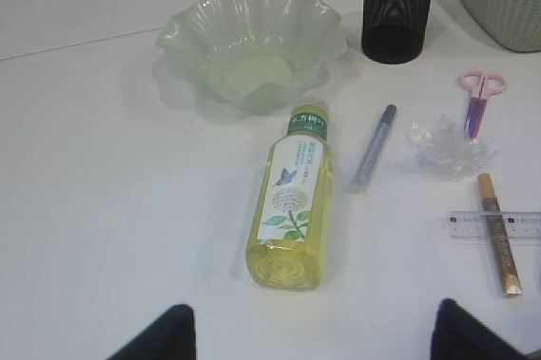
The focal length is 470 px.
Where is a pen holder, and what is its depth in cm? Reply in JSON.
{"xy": [394, 23], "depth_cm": 55.3}
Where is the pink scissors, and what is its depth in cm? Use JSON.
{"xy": [489, 85], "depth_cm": 55.7}
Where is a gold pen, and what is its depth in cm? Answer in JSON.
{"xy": [504, 258], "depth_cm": 39.5}
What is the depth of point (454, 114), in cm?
52.7
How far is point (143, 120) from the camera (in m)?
0.540
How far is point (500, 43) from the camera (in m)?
0.603
